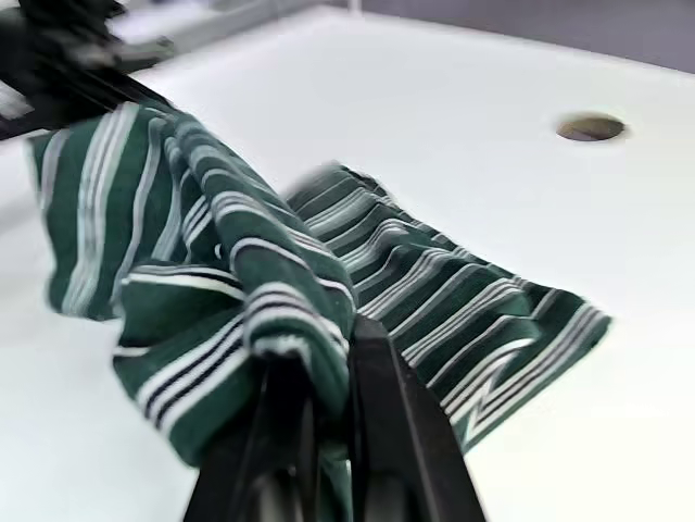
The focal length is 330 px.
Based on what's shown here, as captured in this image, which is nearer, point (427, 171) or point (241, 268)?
point (241, 268)

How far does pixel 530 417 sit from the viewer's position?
0.534 ft

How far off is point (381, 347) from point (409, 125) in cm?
35.1

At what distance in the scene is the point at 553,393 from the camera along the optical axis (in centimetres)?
16.5

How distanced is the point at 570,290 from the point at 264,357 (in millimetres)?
202

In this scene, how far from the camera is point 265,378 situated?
63 millimetres

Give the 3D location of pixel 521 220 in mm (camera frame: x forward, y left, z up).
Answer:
(247, -130, 44)

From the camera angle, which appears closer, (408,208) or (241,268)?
(241,268)

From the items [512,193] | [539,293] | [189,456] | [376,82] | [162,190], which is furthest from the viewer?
[376,82]

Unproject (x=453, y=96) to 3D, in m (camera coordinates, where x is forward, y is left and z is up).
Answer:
(0.385, -0.123, 0.212)

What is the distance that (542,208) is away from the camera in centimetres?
25.1

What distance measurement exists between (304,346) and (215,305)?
2.7cm

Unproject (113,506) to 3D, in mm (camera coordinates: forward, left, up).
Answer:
(169, 121, -118)

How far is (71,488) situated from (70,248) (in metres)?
0.136

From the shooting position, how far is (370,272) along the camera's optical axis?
214mm

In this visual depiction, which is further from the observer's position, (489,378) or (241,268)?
(489,378)

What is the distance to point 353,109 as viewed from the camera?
0.410 meters

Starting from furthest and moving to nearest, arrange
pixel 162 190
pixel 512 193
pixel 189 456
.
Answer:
pixel 512 193, pixel 162 190, pixel 189 456

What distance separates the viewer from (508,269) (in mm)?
217

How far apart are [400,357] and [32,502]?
0.786 ft

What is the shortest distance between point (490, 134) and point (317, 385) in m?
0.341

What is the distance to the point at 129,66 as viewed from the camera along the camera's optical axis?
0.192 m

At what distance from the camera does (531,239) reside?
0.760ft
